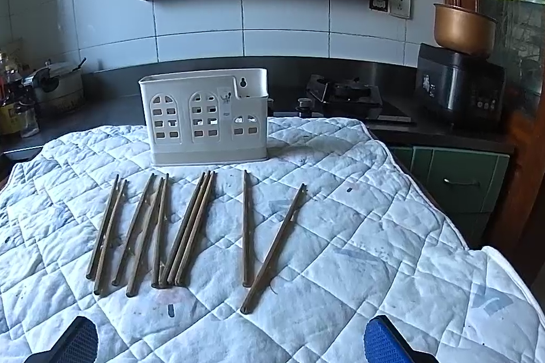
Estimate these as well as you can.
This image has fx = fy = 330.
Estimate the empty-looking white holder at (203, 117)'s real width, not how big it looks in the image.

about 18.7 centimeters

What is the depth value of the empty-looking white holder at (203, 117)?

about 47.7 centimeters

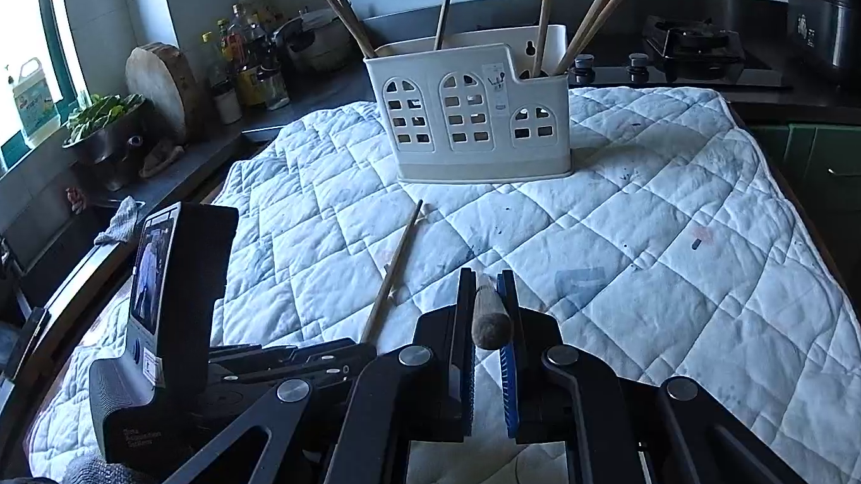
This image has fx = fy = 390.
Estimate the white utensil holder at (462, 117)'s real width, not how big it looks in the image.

about 18.7 centimeters

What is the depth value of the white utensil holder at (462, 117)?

about 36.6 centimeters

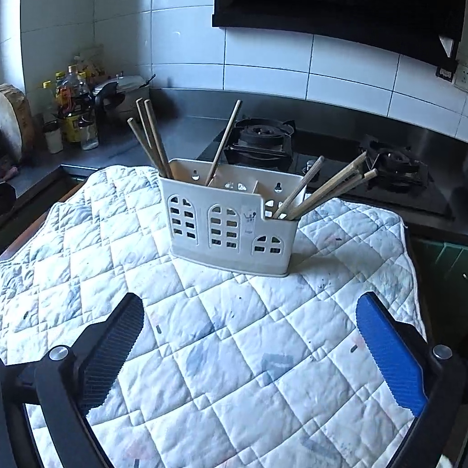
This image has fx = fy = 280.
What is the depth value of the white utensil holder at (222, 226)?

about 37.1 centimeters

